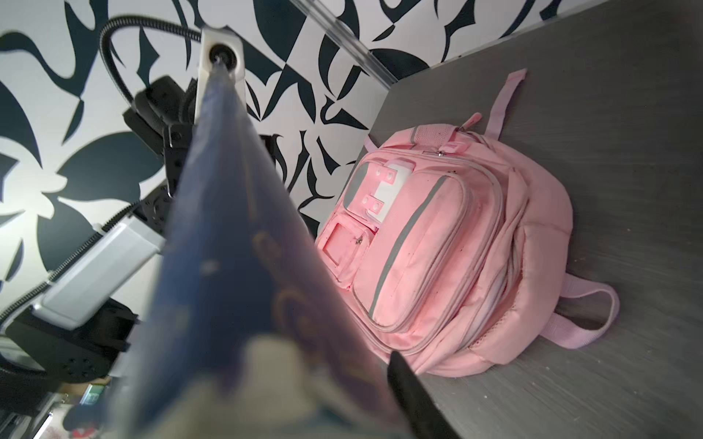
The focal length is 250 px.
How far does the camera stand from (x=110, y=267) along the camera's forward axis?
0.323m

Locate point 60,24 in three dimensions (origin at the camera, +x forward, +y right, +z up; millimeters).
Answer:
(501, -561, 377)

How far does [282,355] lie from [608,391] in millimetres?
283

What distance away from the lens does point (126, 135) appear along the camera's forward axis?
1.909 feet

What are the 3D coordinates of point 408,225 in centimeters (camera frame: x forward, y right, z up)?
(33.4, 9.6, -0.5)

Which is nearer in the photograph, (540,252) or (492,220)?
(540,252)

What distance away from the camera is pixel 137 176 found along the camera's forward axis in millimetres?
610

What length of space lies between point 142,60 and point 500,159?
746 mm

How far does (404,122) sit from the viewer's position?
1.990 feet

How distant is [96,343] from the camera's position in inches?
14.19

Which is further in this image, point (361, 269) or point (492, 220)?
point (361, 269)

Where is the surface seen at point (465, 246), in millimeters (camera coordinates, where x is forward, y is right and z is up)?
(280, 146, -27)

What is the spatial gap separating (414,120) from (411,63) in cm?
20.9

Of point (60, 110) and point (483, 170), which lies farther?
point (60, 110)

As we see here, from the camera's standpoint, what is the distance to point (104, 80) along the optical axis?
545 mm

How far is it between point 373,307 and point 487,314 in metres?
0.149

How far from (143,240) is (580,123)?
55.1cm

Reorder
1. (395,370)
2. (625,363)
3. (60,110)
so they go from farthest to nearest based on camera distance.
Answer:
(60,110) → (625,363) → (395,370)

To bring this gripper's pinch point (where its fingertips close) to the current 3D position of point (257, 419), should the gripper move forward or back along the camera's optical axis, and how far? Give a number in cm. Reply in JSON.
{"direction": "back", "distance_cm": 2.8}

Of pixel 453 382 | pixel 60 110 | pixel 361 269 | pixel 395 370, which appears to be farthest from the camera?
pixel 60 110

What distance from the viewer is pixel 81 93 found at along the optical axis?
1.759ft

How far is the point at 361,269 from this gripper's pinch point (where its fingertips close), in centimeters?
32.7

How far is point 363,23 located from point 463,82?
0.321 metres

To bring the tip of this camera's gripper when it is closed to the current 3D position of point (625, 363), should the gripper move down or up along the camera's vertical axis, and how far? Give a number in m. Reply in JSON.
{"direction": "down", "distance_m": 0.056}

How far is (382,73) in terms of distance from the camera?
748mm

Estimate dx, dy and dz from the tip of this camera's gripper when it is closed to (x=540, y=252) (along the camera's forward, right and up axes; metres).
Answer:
(0.132, 0.189, 0.023)

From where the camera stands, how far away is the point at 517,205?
0.260 metres
